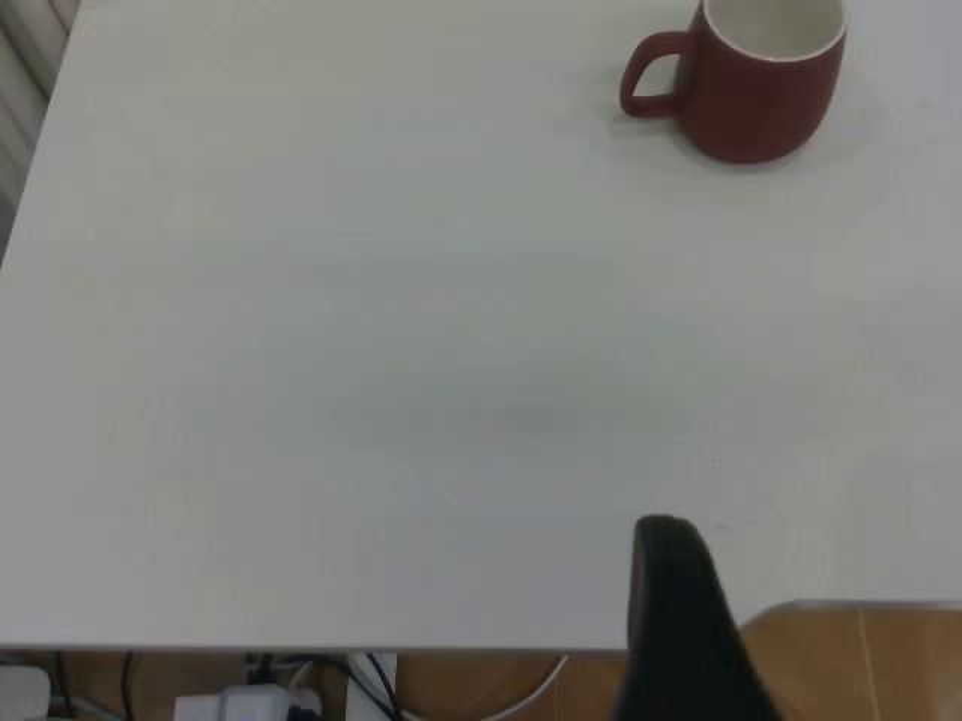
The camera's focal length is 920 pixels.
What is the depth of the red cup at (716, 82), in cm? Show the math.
Real size ≈ 12.1 cm
Endpoints: (621, 82), (836, 82)
Size in pixels = 836 - 621 = 215 px
Depth = focal length × real size / size in pixels = 920 × 12.1 / 215 = 51.8 cm
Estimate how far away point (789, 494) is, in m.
0.488
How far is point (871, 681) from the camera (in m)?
1.510
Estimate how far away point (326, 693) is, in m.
1.674
